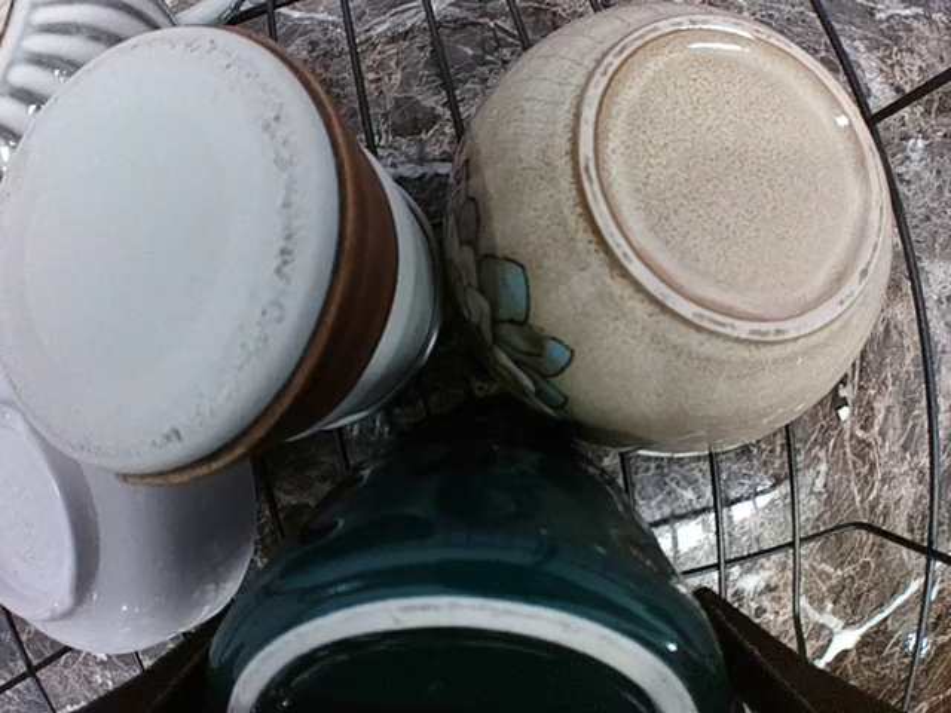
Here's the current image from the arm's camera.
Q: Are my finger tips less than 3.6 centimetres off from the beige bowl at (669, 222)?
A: Nope.
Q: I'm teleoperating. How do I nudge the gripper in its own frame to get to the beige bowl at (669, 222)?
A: Right 2.9 centimetres, up 7.7 centimetres, forward 1.1 centimetres.
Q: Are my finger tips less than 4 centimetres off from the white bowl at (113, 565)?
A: Nope.
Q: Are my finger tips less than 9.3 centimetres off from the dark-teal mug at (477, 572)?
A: Yep.
